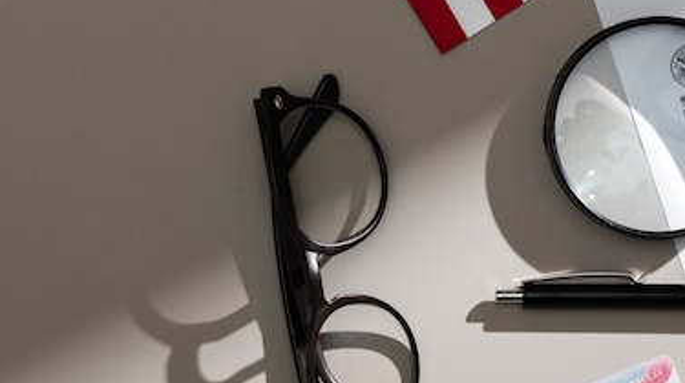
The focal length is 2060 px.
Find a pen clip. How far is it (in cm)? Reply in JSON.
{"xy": [594, 276], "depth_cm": 70.2}
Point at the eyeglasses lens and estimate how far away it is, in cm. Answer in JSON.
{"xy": [333, 175], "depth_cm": 69.7}
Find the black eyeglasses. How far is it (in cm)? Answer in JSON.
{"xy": [320, 230], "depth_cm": 69.7}
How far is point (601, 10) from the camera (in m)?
0.704
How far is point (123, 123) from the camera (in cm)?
69.3
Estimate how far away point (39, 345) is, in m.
0.692
